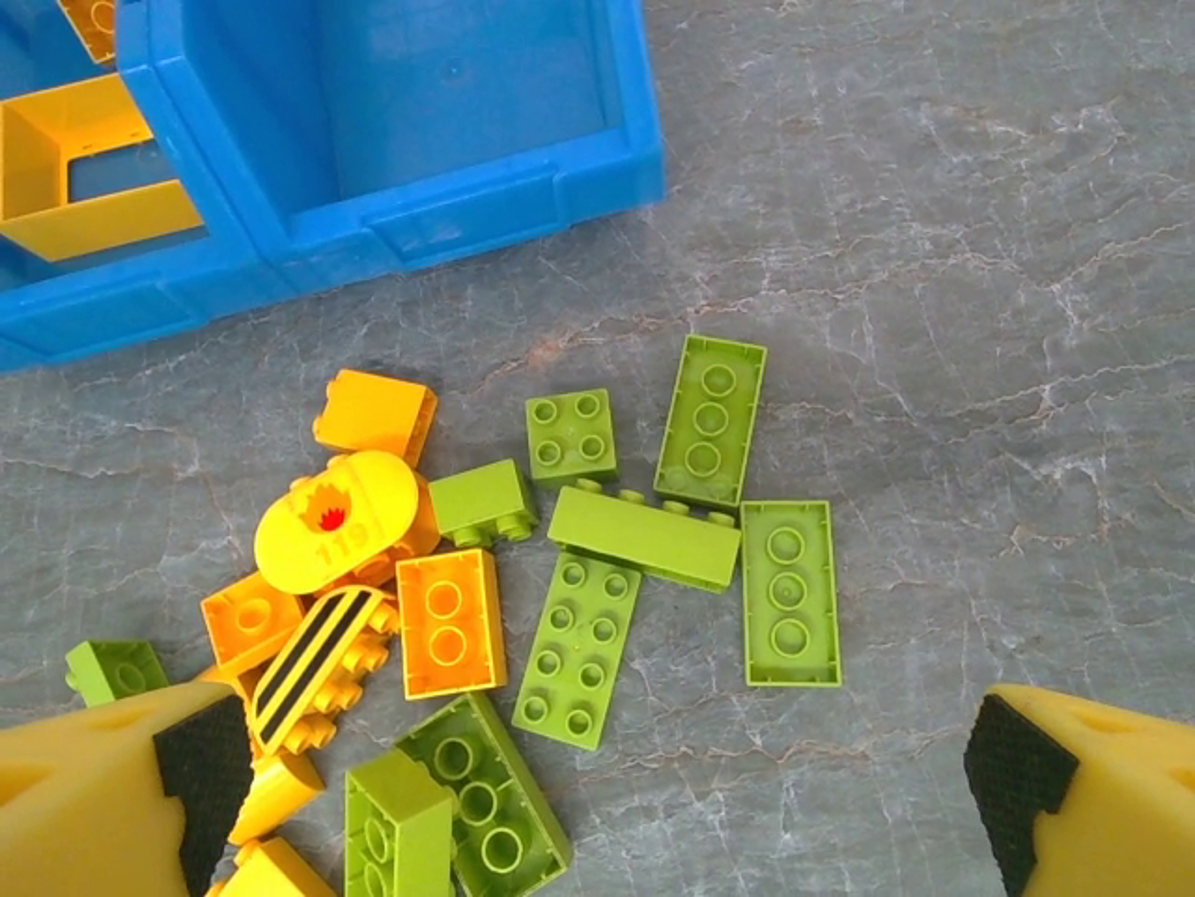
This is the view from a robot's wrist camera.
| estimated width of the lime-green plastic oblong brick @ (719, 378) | 31 mm |
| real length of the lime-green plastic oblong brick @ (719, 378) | 64 mm |
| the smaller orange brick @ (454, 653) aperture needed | 34 mm |
